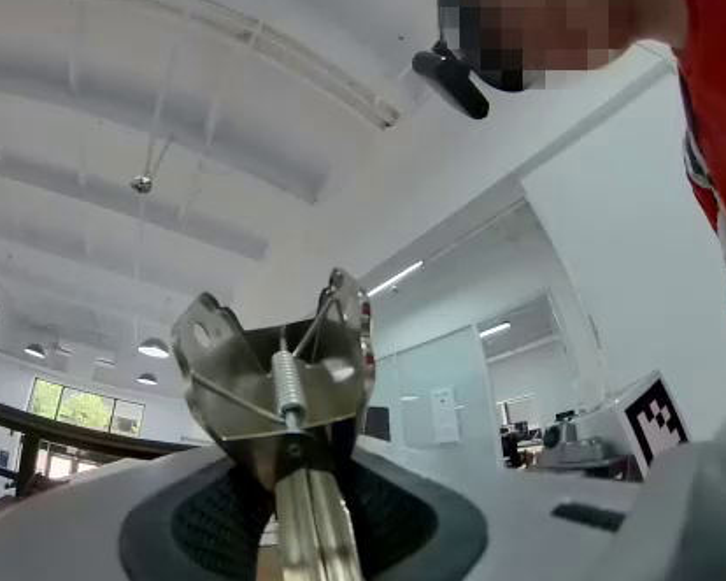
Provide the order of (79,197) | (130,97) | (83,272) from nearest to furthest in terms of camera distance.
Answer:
(130,97), (79,197), (83,272)

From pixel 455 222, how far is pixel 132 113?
2917 mm

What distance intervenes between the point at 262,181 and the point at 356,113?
1.20 metres

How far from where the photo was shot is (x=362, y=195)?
2.25 m

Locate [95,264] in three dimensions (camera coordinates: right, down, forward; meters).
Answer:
(-4.414, -0.554, 3.043)

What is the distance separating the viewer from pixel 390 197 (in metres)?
1.96

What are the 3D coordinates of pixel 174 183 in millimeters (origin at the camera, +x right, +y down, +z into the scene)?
(-2178, -1353, 2553)

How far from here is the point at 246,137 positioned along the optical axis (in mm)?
2291

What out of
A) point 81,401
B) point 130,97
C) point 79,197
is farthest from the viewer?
point 81,401

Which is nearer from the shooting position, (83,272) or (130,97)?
(130,97)

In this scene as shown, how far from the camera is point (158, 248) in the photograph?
3304mm

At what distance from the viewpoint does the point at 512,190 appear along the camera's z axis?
137.7 centimetres

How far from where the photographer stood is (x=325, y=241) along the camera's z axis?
8.178 ft

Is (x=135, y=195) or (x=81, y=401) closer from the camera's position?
(x=135, y=195)

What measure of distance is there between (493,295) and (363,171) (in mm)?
2192

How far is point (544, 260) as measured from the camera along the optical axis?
300.9 cm

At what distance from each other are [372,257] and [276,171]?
5.458ft

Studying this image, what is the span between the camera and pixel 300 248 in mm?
2878

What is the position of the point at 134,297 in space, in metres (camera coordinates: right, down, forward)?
(-4.448, 0.067, 3.981)

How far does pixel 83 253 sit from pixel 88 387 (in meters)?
4.19

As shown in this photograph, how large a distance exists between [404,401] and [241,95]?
409.0cm

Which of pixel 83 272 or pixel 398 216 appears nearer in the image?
pixel 398 216

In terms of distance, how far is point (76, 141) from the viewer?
1658 mm
